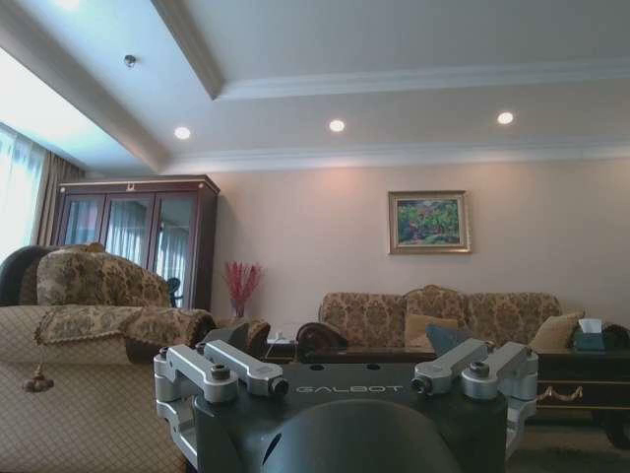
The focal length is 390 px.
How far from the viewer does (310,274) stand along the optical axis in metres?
3.830

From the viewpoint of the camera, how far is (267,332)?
2444 mm

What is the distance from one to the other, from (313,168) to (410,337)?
198.9 cm

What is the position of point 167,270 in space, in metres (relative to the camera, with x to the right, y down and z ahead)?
(-1.388, 0.263, 3.606)

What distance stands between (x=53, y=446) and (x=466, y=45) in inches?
130.35

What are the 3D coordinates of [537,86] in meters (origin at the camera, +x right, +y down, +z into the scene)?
(1.757, -1.240, 3.060)

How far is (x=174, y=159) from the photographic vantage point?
169.27 inches

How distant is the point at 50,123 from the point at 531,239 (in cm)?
444.8

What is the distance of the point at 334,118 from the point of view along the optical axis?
3557mm

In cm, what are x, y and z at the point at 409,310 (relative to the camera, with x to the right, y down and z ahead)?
(81.1, 59.8, 338.1)

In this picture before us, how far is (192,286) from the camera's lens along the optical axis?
350.8 cm

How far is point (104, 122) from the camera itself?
334.8cm

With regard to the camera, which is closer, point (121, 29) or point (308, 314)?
point (121, 29)

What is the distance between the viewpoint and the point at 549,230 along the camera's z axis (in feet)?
12.138

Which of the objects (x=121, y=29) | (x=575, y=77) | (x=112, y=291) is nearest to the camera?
(x=112, y=291)

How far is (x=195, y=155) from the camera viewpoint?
4.267m

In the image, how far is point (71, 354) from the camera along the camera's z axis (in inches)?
55.46

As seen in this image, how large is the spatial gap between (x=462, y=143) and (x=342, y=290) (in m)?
1.949

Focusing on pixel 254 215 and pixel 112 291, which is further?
pixel 254 215

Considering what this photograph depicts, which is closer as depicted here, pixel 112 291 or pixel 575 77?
pixel 112 291

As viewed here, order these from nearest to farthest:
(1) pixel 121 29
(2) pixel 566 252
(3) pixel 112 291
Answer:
(3) pixel 112 291, (1) pixel 121 29, (2) pixel 566 252

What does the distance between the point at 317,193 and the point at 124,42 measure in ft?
6.935

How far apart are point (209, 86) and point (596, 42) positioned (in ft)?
9.534
